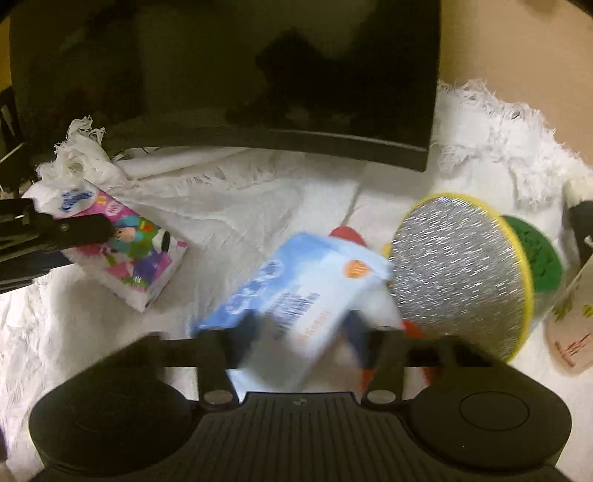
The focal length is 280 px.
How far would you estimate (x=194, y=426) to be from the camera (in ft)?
0.16

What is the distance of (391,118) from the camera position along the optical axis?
153 mm

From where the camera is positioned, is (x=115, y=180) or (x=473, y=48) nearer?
(x=473, y=48)

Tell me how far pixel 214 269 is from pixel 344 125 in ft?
0.46

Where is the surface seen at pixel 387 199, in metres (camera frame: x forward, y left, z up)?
(0.233, -0.075, 0.047)

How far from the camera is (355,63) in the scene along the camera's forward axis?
0.14 metres

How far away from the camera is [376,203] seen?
0.24 meters

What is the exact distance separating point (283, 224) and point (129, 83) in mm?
217

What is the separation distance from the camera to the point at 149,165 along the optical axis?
269 millimetres

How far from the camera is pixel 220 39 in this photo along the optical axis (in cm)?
15.0

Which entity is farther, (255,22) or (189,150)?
(189,150)

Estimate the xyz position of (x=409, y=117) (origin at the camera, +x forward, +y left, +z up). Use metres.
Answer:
(0.147, -0.067, 0.084)

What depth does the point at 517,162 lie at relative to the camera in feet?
0.62

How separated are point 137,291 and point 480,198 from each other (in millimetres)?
285

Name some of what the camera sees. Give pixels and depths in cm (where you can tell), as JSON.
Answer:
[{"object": "dark monitor", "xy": [259, 74], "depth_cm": 16.3}, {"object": "cloth", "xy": [259, 193], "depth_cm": 24.3}, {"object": "round silver-and-yellow scrub sponge", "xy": [460, 274]}, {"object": "pale bottle", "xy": [571, 319]}, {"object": "green-lidded jar", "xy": [537, 256], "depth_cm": 11.4}]

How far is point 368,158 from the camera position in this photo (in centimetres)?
17.8

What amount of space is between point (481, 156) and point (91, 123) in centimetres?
44.7

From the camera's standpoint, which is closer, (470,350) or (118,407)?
(118,407)
